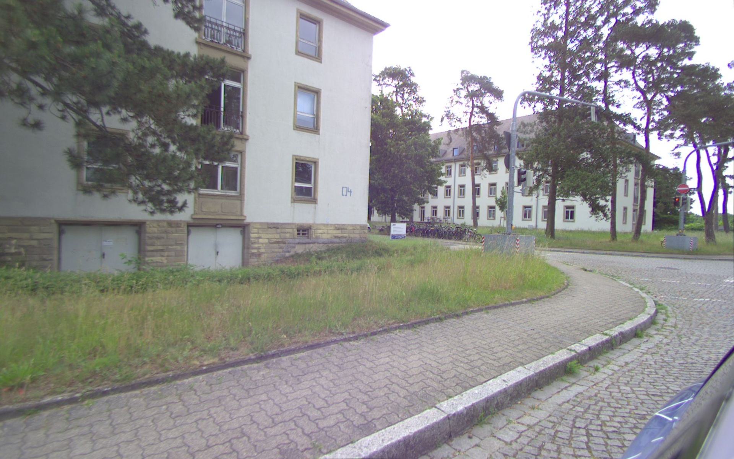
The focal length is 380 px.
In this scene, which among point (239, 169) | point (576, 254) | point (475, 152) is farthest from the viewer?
point (475, 152)

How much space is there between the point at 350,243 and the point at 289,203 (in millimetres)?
4003

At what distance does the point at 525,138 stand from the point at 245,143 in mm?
23466

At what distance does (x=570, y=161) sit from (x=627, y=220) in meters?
29.4

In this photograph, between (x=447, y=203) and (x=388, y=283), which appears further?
(x=447, y=203)

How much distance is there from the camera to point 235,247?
682 inches

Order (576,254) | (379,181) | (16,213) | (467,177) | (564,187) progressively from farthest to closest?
(467,177)
(379,181)
(564,187)
(576,254)
(16,213)

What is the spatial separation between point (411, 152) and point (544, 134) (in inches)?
414

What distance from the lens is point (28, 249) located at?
1254 centimetres

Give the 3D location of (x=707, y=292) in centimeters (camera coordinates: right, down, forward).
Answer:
(829, 155, 911)

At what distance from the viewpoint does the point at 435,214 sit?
69.3 metres

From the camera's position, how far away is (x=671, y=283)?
35.2 feet

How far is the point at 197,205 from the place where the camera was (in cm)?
1584

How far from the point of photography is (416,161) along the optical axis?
34164 millimetres

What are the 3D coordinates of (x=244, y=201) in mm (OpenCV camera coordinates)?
(-5323, -1045, 17116)

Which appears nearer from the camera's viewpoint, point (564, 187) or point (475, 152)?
point (564, 187)

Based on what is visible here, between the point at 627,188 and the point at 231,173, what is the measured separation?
50.6 meters

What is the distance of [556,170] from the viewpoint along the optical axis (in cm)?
2660

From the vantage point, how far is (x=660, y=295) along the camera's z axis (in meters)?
9.06

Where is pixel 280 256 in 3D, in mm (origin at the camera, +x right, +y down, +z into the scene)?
(-3901, 1450, 18037)

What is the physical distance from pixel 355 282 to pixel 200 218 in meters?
11.4

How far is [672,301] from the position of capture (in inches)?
327

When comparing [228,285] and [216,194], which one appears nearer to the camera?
[228,285]
